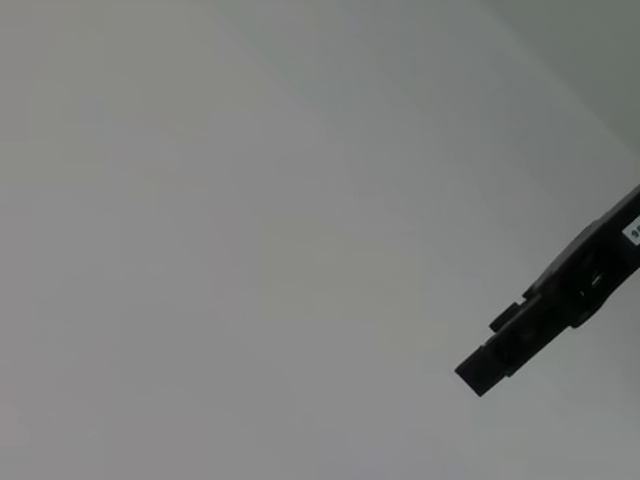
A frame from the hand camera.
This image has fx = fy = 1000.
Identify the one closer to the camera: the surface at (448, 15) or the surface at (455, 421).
The surface at (455, 421)
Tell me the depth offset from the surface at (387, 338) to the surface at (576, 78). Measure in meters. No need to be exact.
0.28 metres
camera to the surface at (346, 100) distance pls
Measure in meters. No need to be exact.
0.78 metres
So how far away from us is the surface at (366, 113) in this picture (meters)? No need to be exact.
0.79 metres
